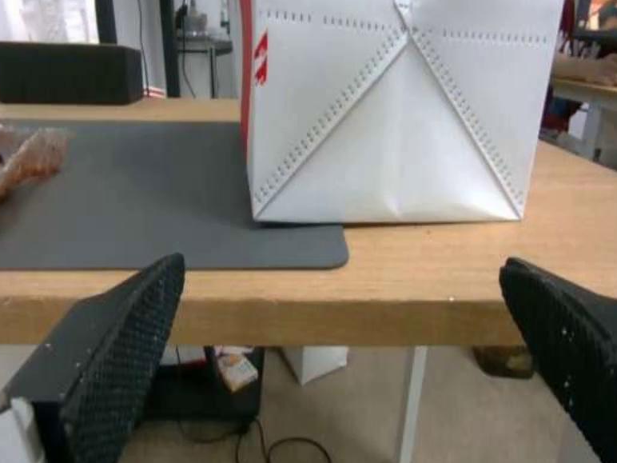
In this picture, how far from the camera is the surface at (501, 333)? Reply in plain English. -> The camera is 17.5 cm from the surface at (501, 333).
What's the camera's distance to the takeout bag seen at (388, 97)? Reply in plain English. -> Estimated at 24.6 cm.
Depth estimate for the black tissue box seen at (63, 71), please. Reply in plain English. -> 67.4 cm.
